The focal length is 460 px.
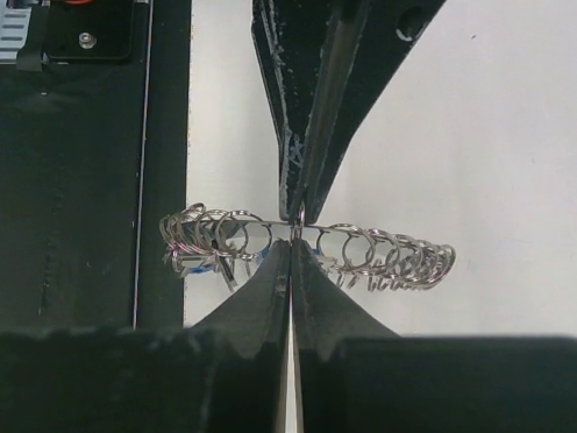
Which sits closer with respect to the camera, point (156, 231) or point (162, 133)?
point (156, 231)

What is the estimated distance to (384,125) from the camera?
1.287 ft

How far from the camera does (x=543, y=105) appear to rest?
41.5cm

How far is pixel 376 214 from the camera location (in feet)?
1.210

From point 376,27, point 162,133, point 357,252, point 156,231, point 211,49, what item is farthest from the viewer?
point 211,49

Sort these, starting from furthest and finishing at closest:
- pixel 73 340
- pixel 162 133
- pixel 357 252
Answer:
pixel 162 133 → pixel 357 252 → pixel 73 340

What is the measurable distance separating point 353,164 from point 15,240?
264 mm

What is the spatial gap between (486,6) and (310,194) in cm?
40.0

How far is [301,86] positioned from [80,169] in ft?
0.913

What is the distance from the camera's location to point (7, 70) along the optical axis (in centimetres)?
36.7

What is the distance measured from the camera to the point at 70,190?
1.137 ft

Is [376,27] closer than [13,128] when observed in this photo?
Yes

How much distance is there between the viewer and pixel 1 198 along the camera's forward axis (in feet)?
1.112

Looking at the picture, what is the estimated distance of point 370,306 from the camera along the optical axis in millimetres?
348

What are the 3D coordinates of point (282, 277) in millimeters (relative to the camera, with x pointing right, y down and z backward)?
(-2, 15, -112)

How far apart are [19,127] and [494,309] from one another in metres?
0.402

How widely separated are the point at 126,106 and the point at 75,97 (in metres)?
0.041

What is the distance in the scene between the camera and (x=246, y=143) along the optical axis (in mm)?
376

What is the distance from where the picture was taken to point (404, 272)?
205 millimetres

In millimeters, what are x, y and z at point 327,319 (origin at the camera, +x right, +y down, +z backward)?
(7, 19, -86)

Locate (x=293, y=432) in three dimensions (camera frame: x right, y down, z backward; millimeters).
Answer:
(1, 53, -113)

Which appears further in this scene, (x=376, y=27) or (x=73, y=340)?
(x=376, y=27)
